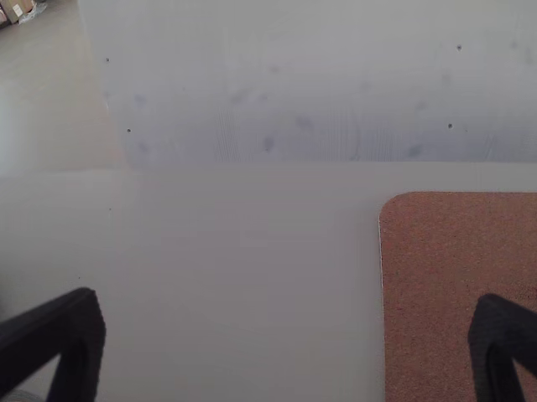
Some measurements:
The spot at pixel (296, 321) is 0.0 cm above the tabletop.
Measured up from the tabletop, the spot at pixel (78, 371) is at 21.4 cm.
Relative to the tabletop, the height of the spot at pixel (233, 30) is 3.8 cm.
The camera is 29.3 cm above the tabletop.
